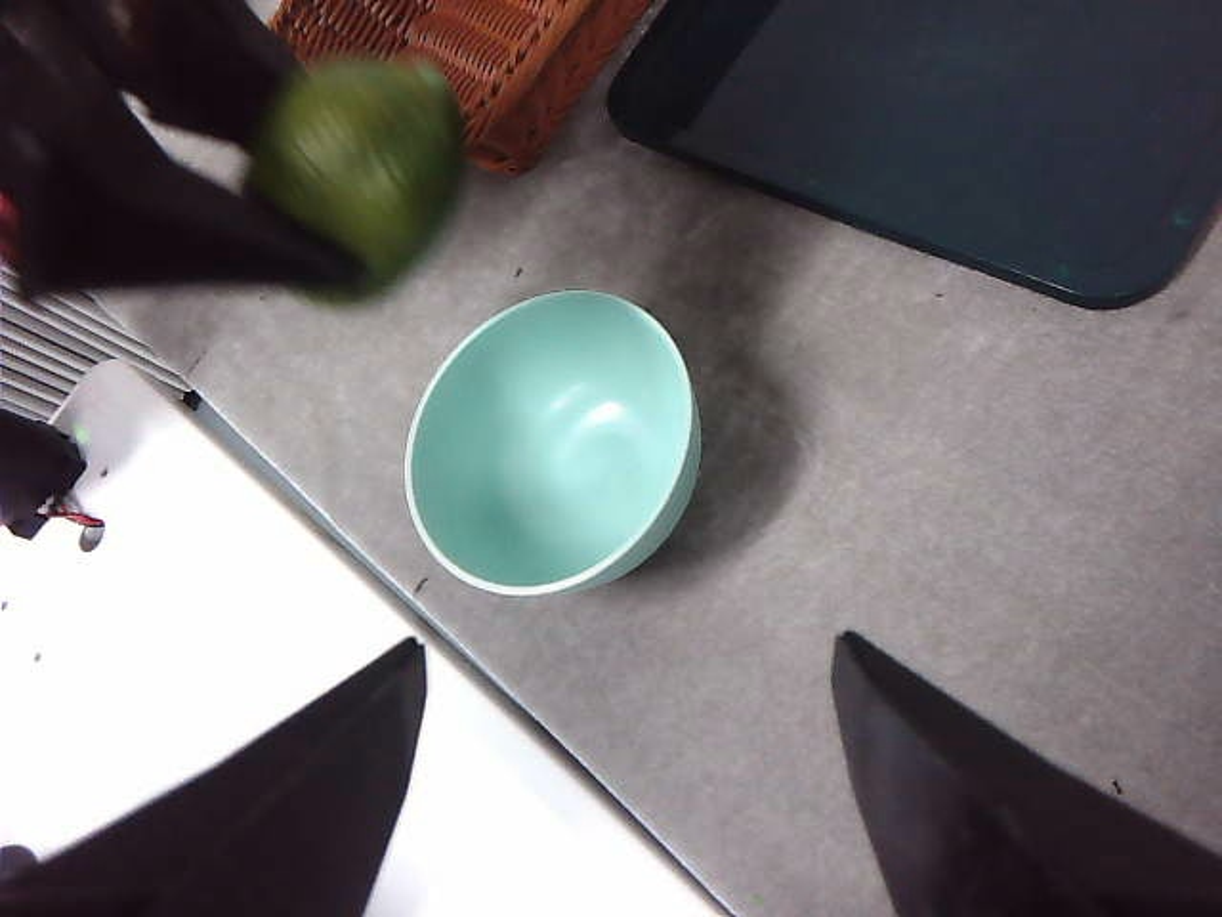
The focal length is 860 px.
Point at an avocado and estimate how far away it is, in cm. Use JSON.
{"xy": [359, 157], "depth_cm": 19.2}
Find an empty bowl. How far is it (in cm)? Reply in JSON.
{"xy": [556, 440], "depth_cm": 37.7}
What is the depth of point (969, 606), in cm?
29.4
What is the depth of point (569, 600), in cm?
35.7
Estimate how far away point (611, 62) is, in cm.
45.0
